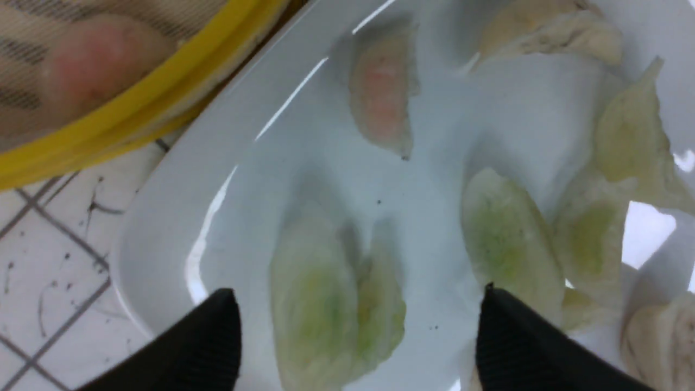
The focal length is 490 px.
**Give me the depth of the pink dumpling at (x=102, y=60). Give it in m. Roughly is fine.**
0.14 m.

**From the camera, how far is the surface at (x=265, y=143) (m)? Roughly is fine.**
0.18 m.

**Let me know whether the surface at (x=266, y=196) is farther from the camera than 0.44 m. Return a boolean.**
False

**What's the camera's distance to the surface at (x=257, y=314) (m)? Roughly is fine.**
0.19 m.

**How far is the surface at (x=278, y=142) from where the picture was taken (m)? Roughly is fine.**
0.18 m.

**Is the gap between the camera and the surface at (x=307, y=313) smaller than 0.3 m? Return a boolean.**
True

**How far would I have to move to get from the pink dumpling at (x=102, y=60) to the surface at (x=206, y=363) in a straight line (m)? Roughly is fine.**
0.09 m.

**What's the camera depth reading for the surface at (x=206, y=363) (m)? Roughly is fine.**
0.09 m.

